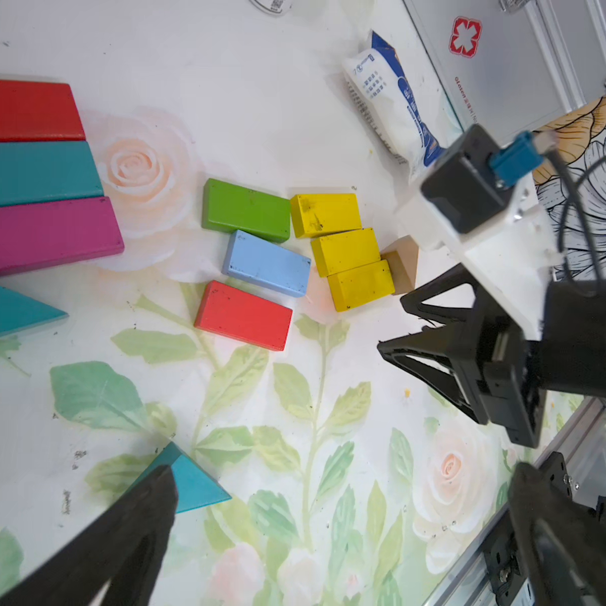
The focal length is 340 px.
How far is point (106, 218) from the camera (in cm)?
19.0
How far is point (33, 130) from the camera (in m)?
0.18
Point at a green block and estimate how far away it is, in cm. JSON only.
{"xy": [244, 209], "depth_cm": 24.2}
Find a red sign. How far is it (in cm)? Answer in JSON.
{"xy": [466, 30], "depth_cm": 38.1}
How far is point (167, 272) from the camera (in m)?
0.22
